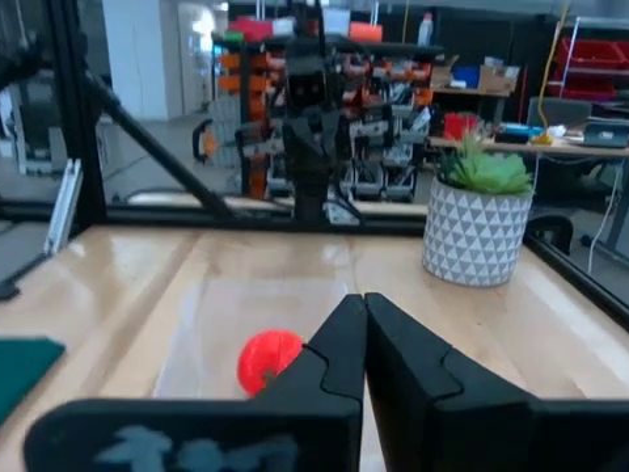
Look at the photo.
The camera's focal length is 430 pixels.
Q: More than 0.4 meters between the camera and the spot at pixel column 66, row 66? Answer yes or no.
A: Yes
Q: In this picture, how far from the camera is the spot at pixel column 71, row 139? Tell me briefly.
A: It's roughly 0.65 meters from the lens.
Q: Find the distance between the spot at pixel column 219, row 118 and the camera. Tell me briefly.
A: 2.67 meters or so.
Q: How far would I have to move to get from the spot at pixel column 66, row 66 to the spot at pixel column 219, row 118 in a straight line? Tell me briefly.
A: Looks like 2.13 meters.
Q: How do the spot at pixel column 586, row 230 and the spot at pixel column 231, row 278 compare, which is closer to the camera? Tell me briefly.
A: The spot at pixel column 231, row 278 is nearer.
